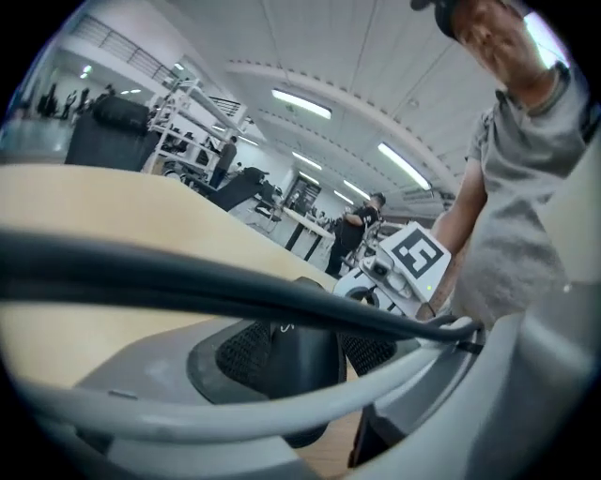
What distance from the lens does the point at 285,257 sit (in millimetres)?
436

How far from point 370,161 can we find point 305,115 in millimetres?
1993

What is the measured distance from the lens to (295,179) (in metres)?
4.68

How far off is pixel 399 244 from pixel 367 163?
4.17 meters

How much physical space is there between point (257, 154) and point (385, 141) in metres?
4.08

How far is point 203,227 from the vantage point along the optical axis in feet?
1.02

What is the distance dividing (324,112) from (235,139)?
6.662 feet

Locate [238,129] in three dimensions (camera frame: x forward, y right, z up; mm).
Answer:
(2850, -1649, 2724)

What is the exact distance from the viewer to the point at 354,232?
70.63 inches

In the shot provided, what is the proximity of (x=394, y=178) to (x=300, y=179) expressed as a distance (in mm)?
2956

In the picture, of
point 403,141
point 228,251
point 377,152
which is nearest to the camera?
point 228,251

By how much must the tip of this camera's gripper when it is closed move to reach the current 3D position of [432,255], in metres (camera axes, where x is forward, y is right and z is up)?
(0.034, 0.156, 0.031)

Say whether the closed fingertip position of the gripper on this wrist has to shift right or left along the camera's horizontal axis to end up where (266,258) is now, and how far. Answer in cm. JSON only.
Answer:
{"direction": "left", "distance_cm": 10.7}

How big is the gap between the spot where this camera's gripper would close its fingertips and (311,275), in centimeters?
32.4

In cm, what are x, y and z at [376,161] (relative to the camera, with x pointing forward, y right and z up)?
(310.4, 182.3, 193.9)

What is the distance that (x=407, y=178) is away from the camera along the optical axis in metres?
2.88

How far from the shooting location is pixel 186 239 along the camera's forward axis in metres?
0.23

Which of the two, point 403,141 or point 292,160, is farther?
point 292,160

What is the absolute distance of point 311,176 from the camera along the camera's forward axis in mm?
4590

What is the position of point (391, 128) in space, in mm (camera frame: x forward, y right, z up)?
(1682, 1367, 1720)

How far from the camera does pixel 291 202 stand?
190.95 inches

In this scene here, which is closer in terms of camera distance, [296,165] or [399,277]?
[399,277]

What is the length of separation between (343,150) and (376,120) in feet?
5.97

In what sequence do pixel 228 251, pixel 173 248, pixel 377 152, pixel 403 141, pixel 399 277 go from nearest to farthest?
1. pixel 399 277
2. pixel 173 248
3. pixel 228 251
4. pixel 403 141
5. pixel 377 152

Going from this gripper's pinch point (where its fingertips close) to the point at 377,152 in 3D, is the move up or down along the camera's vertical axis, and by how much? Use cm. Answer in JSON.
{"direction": "up", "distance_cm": 201.4}

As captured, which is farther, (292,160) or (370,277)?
(292,160)

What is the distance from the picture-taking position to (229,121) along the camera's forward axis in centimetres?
251.8
